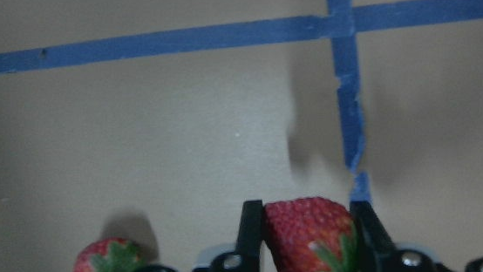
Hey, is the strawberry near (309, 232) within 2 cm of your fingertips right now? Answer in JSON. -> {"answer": false}
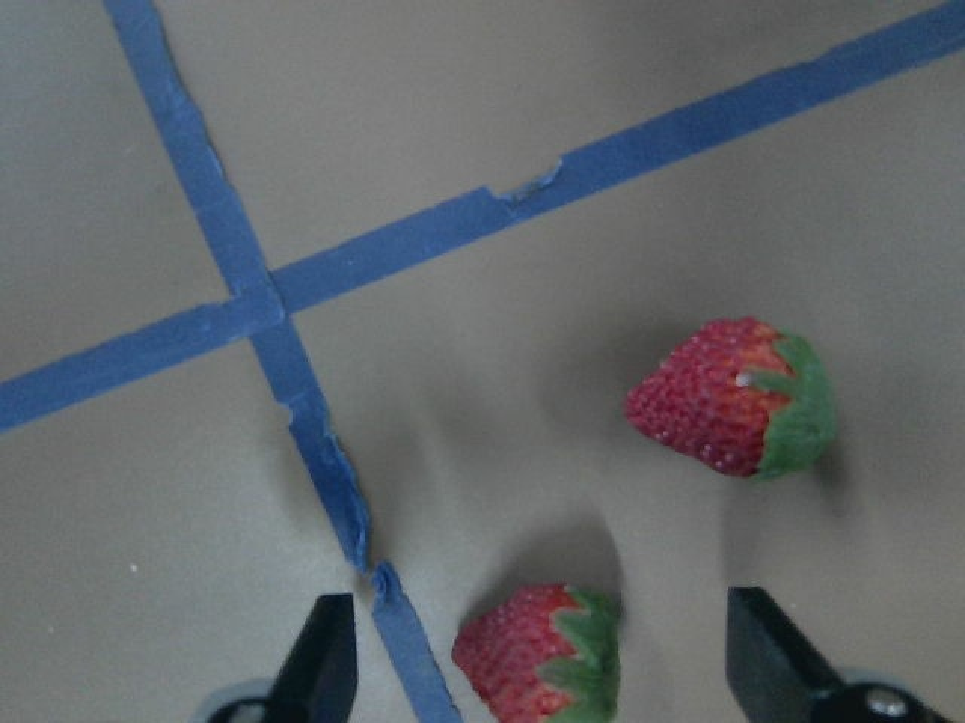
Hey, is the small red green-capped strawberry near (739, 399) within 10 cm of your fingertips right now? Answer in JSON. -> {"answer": true}
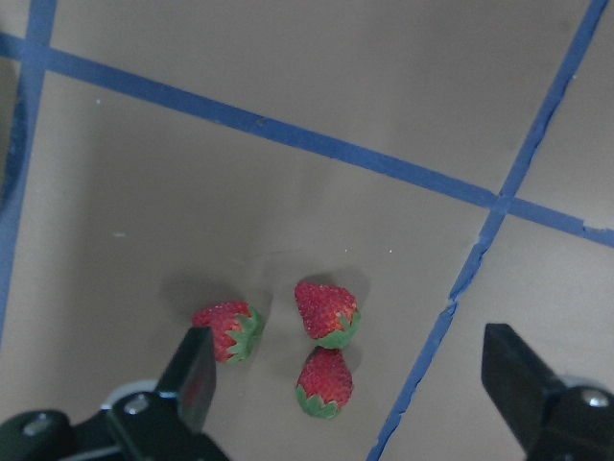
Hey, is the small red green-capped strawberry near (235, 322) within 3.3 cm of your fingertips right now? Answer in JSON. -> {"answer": false}
